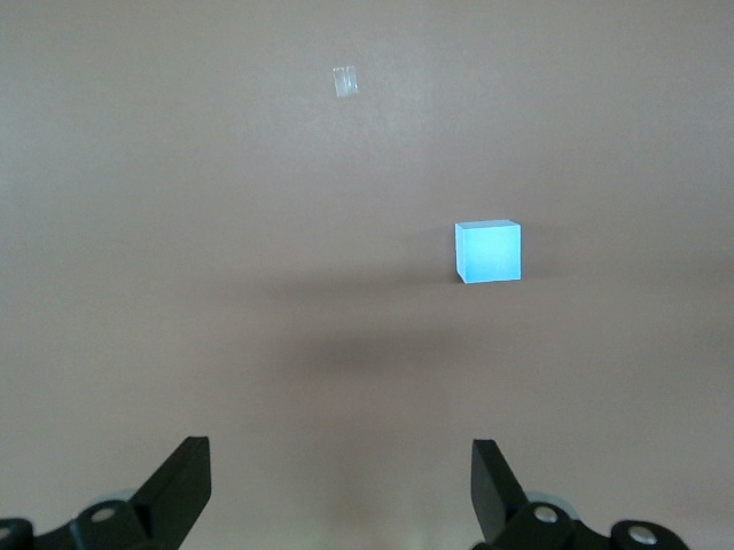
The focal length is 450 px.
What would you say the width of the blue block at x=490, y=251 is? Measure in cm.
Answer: 7.0 cm
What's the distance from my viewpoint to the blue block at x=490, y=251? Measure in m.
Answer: 0.484 m
